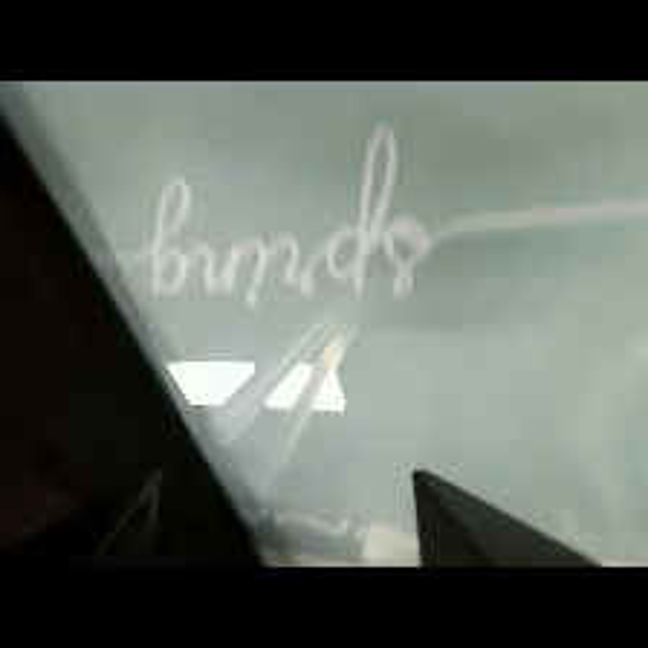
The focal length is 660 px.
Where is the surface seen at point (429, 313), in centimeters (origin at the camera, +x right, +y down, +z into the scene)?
(4.3, -1.3, 19.3)

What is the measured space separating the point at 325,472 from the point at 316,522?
0.032 metres

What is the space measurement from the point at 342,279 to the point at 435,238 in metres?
0.033

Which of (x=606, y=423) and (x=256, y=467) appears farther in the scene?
(x=256, y=467)

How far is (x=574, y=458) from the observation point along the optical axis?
19.8cm

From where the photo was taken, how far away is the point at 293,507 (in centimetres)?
28.0

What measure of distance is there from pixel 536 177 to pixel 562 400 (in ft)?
0.218

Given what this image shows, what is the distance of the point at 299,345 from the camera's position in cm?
22.4

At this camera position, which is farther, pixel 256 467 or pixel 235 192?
pixel 256 467

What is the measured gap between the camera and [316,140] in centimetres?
17.7

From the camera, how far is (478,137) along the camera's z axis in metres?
0.157

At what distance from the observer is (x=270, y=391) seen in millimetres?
245

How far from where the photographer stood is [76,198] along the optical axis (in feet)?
0.763

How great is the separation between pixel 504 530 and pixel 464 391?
2.43 inches

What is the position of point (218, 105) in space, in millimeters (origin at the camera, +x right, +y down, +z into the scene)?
(-18, -71, 185)

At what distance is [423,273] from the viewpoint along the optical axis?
18.6 centimetres

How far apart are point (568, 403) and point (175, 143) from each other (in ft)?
0.452

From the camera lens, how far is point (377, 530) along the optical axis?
263 millimetres

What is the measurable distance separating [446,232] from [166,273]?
0.103 meters

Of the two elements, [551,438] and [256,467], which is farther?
[256,467]

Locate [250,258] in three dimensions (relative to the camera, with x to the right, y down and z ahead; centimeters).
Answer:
(-1.0, -3.2, 21.2)
